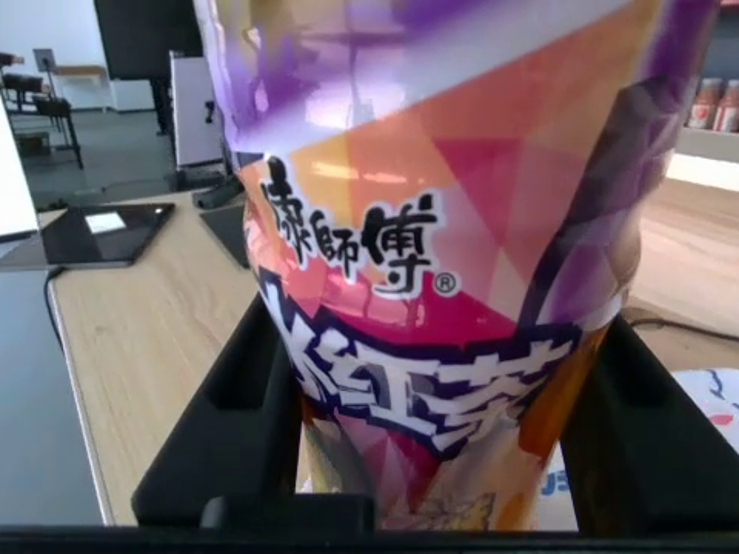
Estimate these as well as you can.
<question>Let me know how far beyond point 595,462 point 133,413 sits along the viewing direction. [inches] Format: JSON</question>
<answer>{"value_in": 9.3}</answer>
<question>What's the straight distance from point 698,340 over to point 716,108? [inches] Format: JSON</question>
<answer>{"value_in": 63.4}</answer>
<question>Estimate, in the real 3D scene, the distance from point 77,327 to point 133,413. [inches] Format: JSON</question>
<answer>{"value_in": 5.6}</answer>
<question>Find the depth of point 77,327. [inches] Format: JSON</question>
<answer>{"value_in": 16.5}</answer>
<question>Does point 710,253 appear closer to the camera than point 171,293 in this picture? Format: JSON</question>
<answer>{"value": true}</answer>
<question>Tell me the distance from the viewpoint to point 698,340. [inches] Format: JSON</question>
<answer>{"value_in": 14.3}</answer>
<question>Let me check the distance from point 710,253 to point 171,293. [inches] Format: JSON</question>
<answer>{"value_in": 17.8}</answer>
